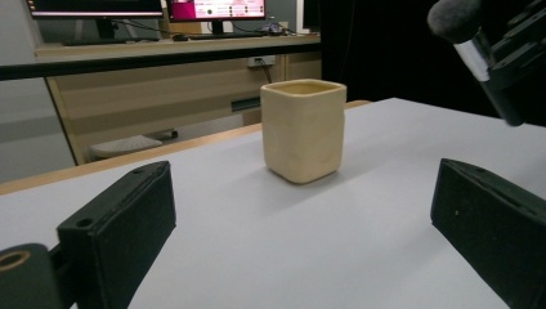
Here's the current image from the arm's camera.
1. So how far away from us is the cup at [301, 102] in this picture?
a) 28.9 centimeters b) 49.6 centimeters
a
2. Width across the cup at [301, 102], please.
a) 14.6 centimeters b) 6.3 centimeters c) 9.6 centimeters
c
